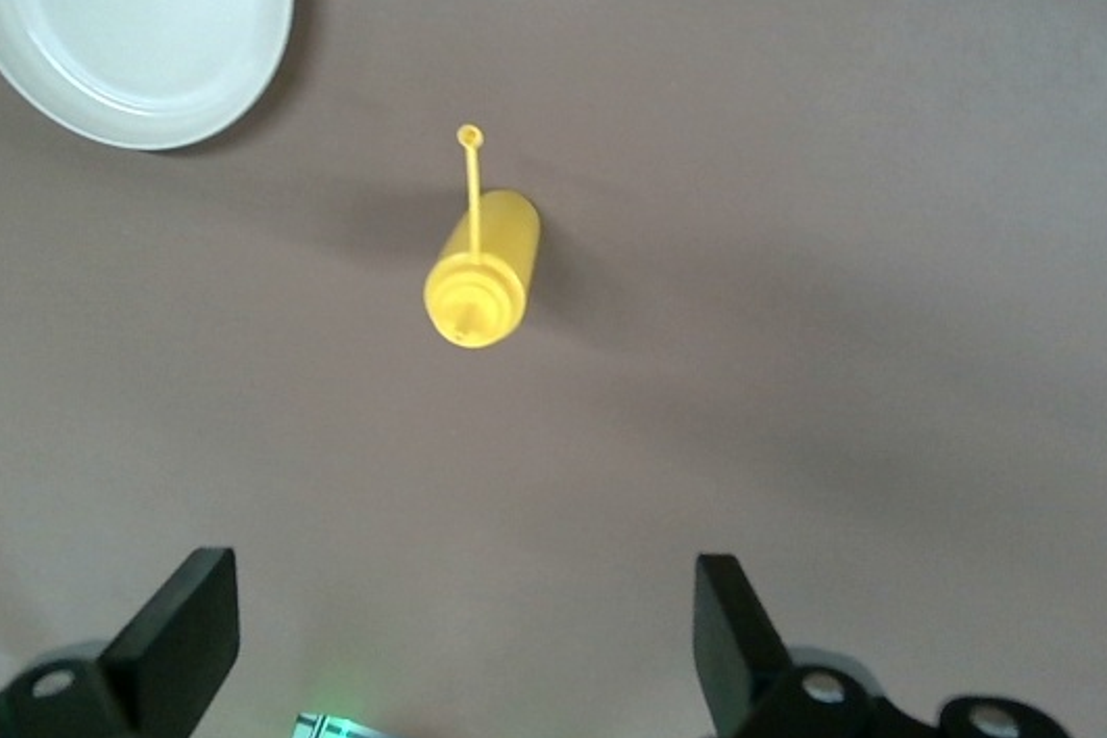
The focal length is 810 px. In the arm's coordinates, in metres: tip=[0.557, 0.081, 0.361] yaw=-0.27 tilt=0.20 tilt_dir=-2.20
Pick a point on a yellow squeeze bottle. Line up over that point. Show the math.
Yellow squeeze bottle: pixel (476, 286)
Where the gripper would land: (544, 203)
Offset right in the image ≈ -0.025 m
Offset up in the image ≈ -0.006 m
Image right, in the arm's axes = (cos(yaw), sin(yaw)) = (cos(-0.27), sin(-0.27)) = (0.964, -0.267)
Image up, in the arm's axes = (-sin(yaw), cos(yaw)) = (0.267, 0.964)
Move = offset right × image right + offset up × image up = -0.025 × (0.964, -0.267) + (-0.006) × (0.267, 0.964) = (-0.026, 0.001) m
Goal = tip + move = (0.557, 0.081) + (-0.026, 0.001) = (0.531, 0.082) m
Length of the move = √((-0.026)² + 0.001²) = 0.026 m
Lined up before the move (within 0.02 m)? 0.026 ≥ 0.02, so no
